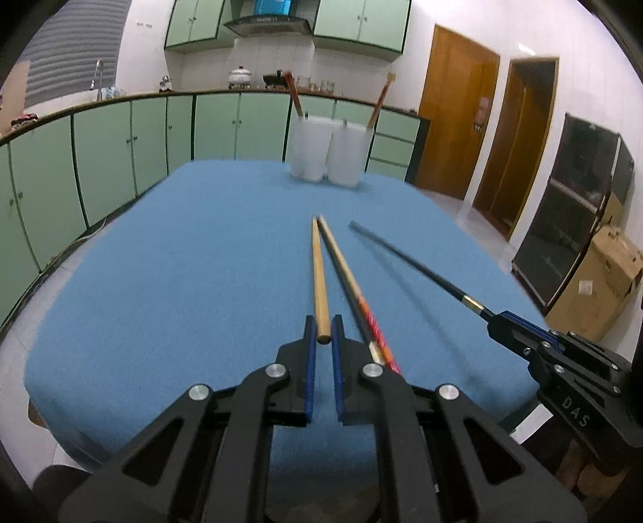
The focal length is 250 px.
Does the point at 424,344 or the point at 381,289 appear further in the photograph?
the point at 381,289

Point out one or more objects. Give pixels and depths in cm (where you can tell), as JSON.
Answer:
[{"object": "cardboard box", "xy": [599, 282]}, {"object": "blue table", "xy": [181, 262], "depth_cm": 21.7}, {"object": "plain wooden chopstick", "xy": [320, 278]}]

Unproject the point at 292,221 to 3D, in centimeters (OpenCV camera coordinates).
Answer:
(-3.9, -5.4, 31.6)

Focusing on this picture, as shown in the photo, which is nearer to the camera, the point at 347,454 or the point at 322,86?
the point at 347,454

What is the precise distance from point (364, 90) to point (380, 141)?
0.749 m

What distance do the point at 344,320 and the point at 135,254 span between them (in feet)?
0.749

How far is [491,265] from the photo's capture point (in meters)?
0.325

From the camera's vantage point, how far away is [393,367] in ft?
0.518

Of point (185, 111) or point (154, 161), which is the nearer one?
point (154, 161)

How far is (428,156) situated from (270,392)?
2.935 metres

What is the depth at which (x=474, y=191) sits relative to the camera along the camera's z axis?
2533 millimetres

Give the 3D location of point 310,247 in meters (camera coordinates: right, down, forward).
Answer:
(-0.014, -0.018, 0.273)

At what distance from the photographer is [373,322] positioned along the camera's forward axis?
0.625 feet

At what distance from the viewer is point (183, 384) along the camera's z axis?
12.5 cm

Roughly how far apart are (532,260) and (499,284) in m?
1.440

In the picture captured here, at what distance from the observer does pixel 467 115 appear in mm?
2079

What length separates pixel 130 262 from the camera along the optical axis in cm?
20.1

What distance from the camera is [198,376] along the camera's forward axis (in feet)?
0.434
